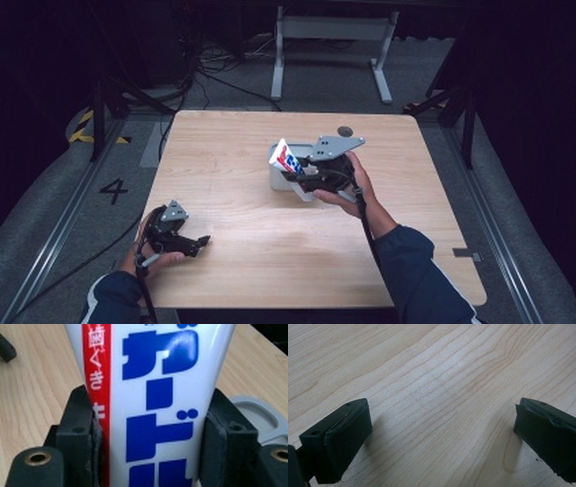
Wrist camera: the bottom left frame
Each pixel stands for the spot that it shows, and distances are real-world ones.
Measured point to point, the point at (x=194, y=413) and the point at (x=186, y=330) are 0.02 m apart.
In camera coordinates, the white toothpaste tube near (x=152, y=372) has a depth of 0.08 m.
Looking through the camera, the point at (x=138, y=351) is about 0.07 m away.
